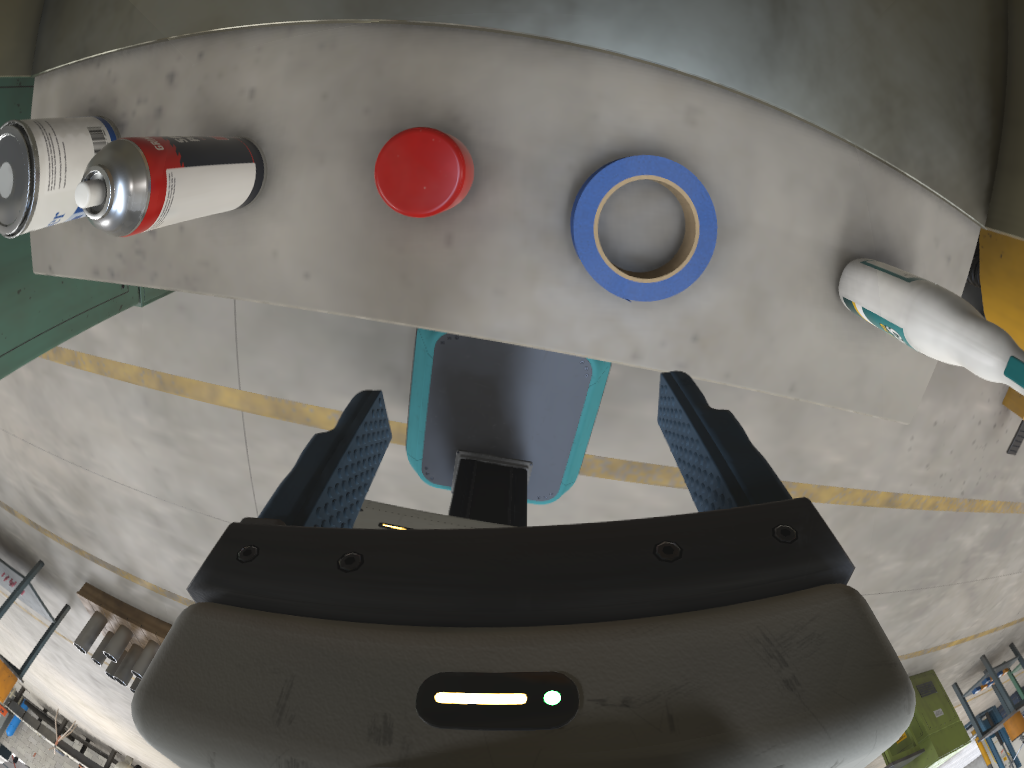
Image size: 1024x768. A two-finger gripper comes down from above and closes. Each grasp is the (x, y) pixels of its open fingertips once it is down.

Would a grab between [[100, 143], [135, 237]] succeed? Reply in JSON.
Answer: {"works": true}

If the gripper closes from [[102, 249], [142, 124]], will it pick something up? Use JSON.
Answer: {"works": true}

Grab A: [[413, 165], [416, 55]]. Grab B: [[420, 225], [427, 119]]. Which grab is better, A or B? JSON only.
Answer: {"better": "B", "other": "finger_hits_object"}

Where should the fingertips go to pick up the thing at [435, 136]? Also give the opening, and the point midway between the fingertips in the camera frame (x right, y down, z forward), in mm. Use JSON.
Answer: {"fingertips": [[427, 229], [430, 116]], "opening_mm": 85, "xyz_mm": [-61, -154, 318]}

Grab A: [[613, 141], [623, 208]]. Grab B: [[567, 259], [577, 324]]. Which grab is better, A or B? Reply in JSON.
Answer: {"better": "A", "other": "finger_hits_object"}

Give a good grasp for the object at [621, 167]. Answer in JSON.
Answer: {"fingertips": [[655, 199], [677, 152]]}

